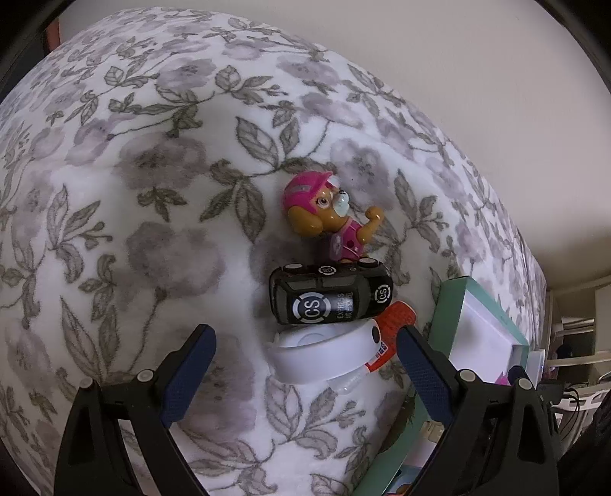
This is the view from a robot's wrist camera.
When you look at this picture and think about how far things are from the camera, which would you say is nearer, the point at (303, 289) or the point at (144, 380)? The point at (144, 380)
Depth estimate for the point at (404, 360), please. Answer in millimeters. 101 millimetres
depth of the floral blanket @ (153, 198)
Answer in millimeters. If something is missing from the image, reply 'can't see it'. 129 millimetres
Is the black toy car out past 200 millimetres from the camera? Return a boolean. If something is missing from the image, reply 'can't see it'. False
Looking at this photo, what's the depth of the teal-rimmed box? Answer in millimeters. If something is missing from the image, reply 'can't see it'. 167 millimetres
